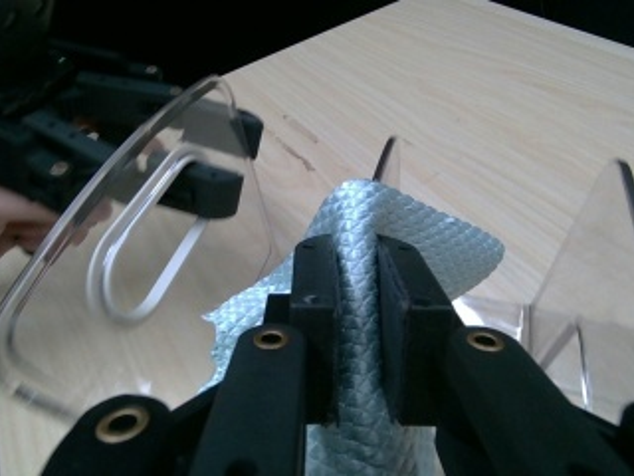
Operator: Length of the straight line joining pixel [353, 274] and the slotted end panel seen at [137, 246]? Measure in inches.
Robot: 10.5 in
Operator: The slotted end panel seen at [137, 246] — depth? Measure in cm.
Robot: 32.0 cm
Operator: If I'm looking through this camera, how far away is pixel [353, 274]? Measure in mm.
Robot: 94 mm
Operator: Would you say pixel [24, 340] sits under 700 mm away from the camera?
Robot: Yes
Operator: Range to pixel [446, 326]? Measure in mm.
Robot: 70 mm
